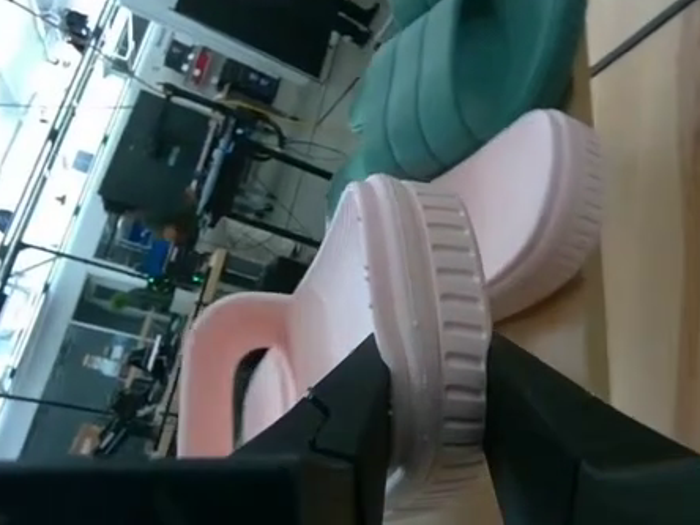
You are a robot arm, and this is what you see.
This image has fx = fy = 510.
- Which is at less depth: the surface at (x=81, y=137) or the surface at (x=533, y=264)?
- The surface at (x=533, y=264)
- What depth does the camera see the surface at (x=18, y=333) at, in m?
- 3.97 m
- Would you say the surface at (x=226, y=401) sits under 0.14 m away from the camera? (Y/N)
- N
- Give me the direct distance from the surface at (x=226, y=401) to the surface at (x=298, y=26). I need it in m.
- 4.82 m
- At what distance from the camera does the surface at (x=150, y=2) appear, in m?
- 4.14 m
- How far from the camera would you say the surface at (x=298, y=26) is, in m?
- 4.50 m
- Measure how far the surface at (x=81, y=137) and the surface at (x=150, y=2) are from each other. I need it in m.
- 1.21 m
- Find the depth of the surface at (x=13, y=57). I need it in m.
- 3.91 m
